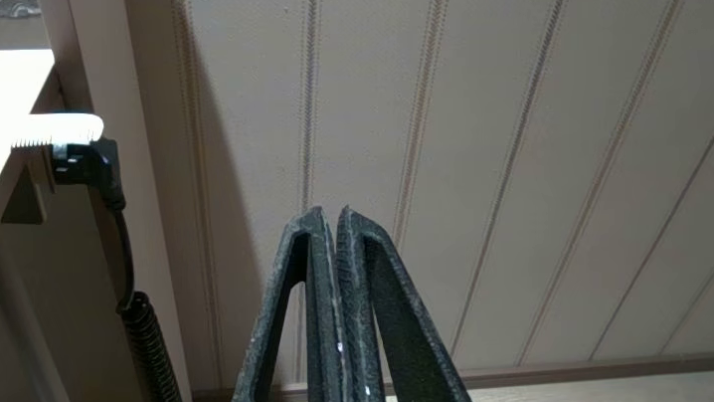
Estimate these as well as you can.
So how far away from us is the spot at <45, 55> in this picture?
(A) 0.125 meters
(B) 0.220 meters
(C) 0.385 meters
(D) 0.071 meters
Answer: C
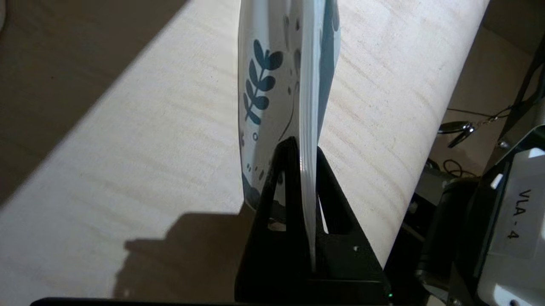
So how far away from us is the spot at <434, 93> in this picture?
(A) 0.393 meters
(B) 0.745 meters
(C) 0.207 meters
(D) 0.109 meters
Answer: C
